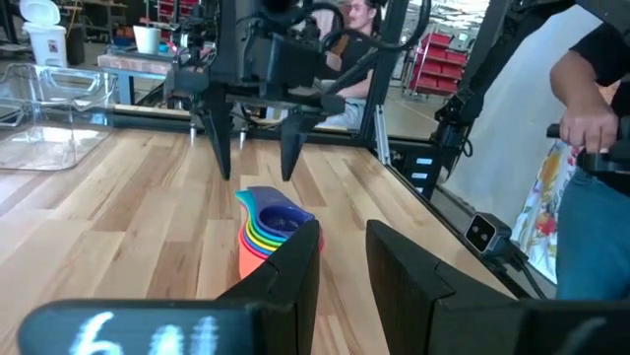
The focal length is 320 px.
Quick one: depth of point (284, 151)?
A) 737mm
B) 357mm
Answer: B
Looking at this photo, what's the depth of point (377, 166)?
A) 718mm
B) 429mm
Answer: A
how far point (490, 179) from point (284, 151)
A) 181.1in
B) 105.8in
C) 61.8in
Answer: B
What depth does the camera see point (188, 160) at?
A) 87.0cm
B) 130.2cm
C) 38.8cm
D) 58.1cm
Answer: D
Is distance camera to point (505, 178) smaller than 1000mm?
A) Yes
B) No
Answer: B
